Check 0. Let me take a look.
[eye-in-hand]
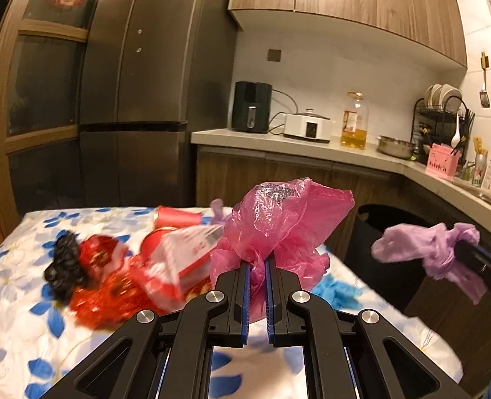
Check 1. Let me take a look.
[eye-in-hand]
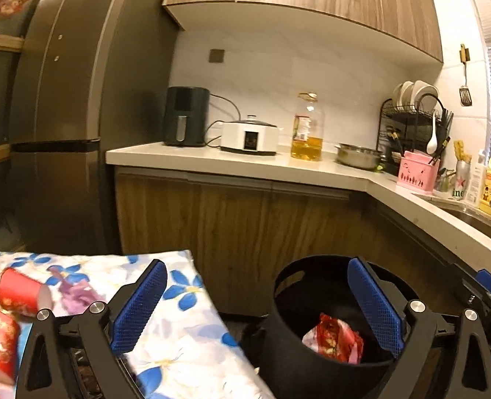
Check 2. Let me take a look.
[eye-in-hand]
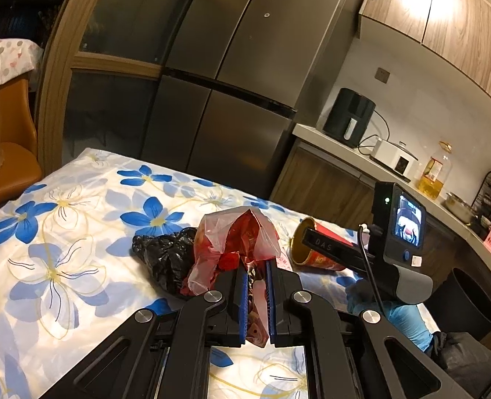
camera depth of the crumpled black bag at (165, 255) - 182 millimeters
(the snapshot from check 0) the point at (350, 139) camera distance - 1149 millimeters
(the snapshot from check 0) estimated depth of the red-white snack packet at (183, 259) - 229 millimeters
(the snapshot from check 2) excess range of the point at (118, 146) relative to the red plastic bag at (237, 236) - 945 millimeters
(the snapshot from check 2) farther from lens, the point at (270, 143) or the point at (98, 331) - the point at (270, 143)
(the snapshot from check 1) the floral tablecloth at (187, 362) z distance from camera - 211 millimeters
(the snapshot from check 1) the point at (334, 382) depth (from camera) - 157 millimeters
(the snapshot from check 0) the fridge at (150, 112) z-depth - 846 millimeters
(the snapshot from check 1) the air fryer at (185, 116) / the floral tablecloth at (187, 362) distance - 991 millimeters
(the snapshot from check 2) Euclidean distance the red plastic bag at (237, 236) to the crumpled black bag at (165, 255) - 93 millimeters
